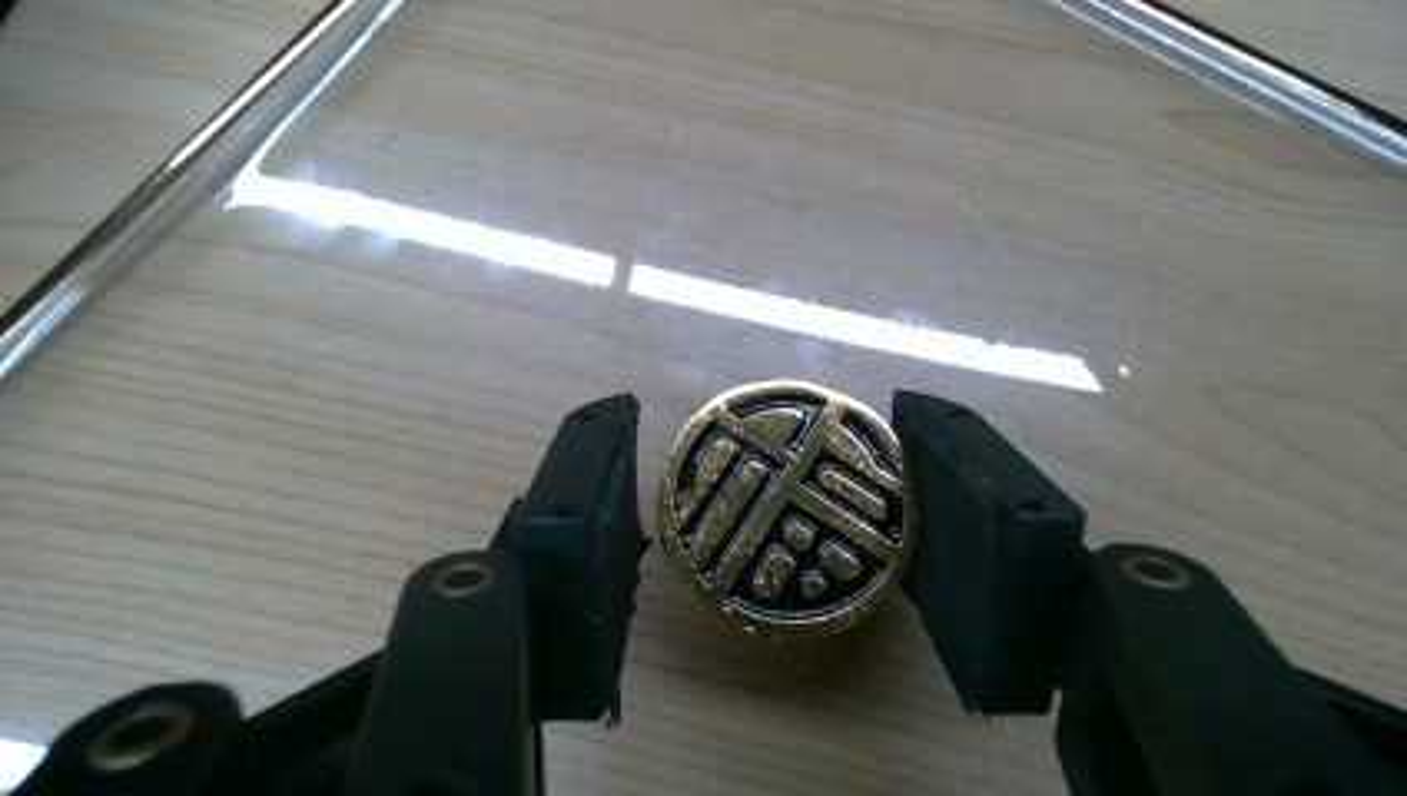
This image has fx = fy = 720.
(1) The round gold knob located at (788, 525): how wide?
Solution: 0.03 m
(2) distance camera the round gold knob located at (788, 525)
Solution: 0.08 m
